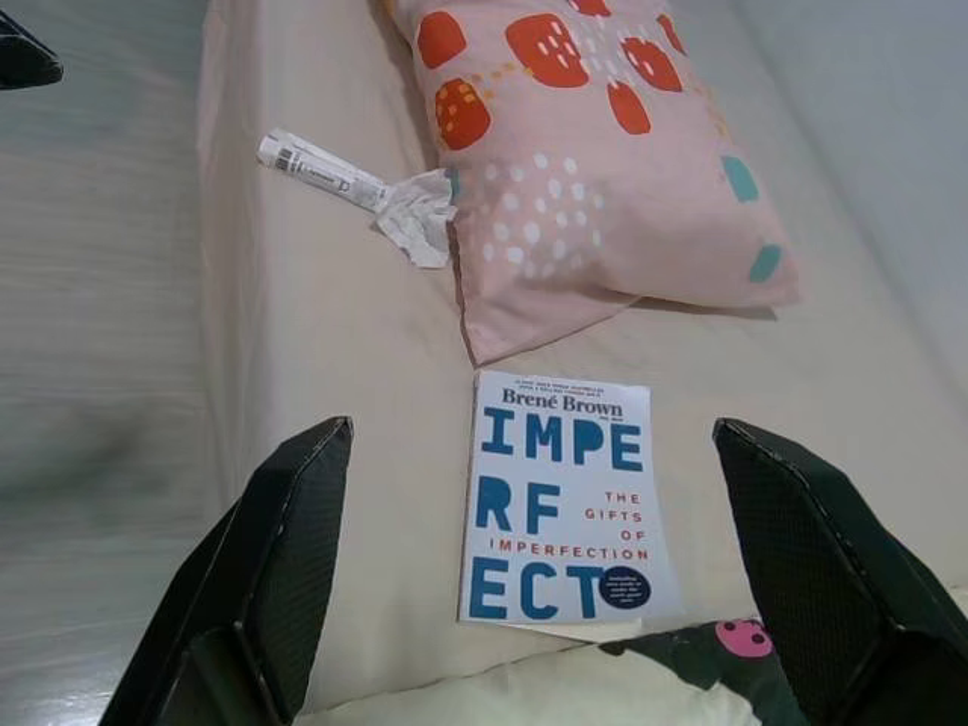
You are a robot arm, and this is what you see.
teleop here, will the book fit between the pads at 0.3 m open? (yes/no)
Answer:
Yes
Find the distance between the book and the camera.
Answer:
0.481 m
